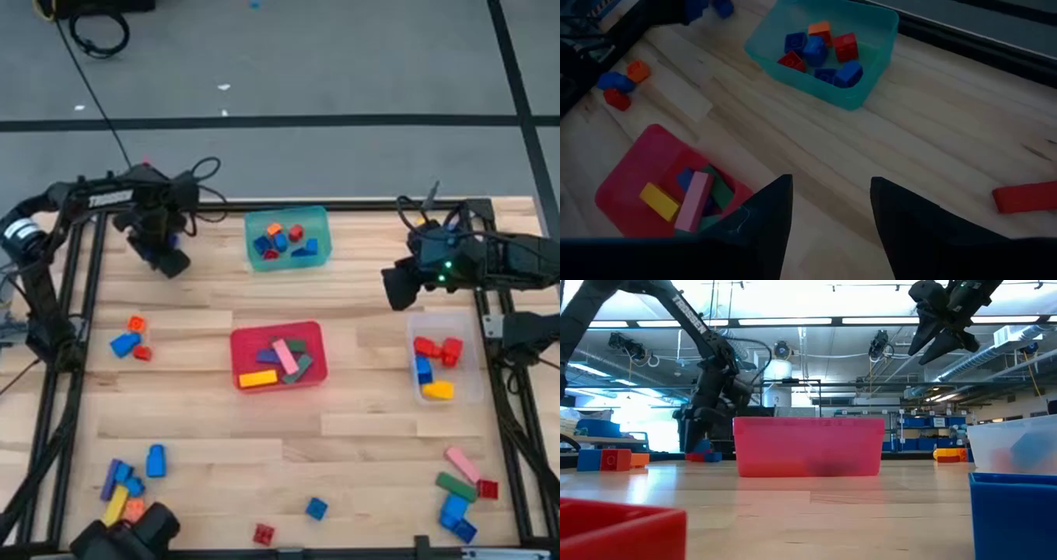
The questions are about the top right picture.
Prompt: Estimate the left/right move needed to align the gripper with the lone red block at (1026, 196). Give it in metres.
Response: 0.201 m to the right

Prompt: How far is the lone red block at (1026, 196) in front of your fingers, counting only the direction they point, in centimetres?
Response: 11.6 cm

